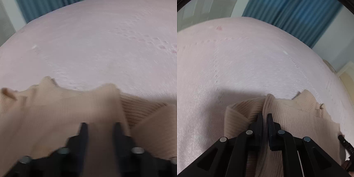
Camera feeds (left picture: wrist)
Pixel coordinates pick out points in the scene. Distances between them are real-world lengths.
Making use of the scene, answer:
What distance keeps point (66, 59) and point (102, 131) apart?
0.199m

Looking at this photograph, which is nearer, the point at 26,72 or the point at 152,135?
the point at 152,135

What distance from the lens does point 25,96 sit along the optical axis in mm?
216

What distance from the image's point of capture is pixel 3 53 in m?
0.637

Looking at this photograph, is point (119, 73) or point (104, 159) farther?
point (119, 73)

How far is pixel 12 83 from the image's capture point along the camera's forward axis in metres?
0.303

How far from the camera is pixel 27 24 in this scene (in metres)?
1.164

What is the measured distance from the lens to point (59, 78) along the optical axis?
239 millimetres

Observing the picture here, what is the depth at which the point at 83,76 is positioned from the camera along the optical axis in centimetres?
22.1

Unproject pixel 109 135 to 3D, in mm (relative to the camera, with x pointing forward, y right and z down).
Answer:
(126, 21, 49)

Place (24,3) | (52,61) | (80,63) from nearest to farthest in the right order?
(80,63), (52,61), (24,3)

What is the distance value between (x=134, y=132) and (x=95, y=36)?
0.287 m

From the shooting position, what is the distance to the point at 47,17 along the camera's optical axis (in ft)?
3.027

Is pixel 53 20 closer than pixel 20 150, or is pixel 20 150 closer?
pixel 20 150

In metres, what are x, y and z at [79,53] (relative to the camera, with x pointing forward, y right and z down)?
(0.286, -0.022, -0.080)

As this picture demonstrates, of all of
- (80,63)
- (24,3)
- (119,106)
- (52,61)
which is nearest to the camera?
(119,106)

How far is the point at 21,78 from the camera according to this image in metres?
0.299

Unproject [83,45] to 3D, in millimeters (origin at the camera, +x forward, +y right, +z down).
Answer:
(310, -14, -106)

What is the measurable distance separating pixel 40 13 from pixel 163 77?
220.5 centimetres

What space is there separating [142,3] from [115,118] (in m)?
0.702

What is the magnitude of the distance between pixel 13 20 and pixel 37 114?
2498 mm

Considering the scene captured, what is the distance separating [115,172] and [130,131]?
4.6cm

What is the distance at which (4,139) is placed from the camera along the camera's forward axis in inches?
6.61
